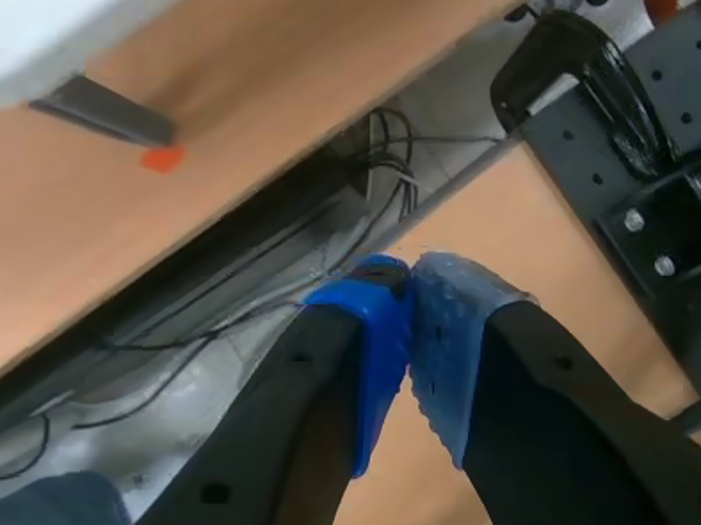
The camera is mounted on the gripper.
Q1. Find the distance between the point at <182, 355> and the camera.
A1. 1.199m

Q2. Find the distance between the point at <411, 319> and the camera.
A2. 0.128m

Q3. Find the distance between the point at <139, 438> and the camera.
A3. 1.211m

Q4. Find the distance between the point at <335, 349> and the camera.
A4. 0.096m

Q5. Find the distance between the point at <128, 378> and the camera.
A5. 1.209m

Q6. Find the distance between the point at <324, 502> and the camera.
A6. 0.093m

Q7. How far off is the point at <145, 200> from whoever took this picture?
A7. 0.442m

